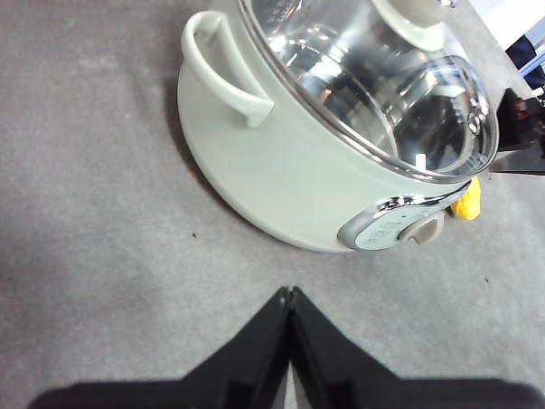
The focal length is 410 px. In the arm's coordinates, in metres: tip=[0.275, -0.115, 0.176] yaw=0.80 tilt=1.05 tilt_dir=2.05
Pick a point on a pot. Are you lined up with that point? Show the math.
Pot: at (282, 173)
Going straight down, the gripper lands at: (162, 400)
Error right in the image ≈ 0.036 m
Error up in the image ≈ 0.127 m
Image right, in the arm's axes = (cos(yaw), sin(yaw)) = (cos(0.80), sin(0.80)) = (0.697, 0.717)
Image up, in the arm's axes = (-sin(yaw), cos(yaw)) = (-0.717, 0.697)
Move = error right · image right + error up · image up = 0.036 · (0.697, 0.717) + 0.127 · (-0.717, 0.697) = (-0.066, 0.114) m
Target = tip + move = (0.275, -0.115) + (-0.066, 0.114) = (0.209, -0.001) m
Distance to move = √((-0.066)² + 0.114²) = 0.132 m
Lined up (within 0.02 m)? 0.132 ≥ 0.02, so no
